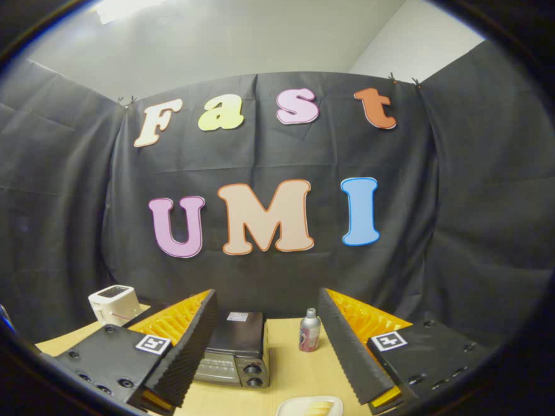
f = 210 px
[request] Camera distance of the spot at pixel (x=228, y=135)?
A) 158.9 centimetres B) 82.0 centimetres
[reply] B
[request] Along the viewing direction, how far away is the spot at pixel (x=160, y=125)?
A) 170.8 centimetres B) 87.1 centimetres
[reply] B
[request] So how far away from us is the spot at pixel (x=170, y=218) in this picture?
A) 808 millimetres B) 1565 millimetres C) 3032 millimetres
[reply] A
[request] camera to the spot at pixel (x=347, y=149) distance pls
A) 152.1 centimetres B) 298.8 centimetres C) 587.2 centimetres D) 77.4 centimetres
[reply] D
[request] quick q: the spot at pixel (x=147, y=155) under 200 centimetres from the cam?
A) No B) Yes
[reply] B
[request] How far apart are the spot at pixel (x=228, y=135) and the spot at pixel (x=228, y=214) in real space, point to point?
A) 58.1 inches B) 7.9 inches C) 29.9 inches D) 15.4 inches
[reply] D
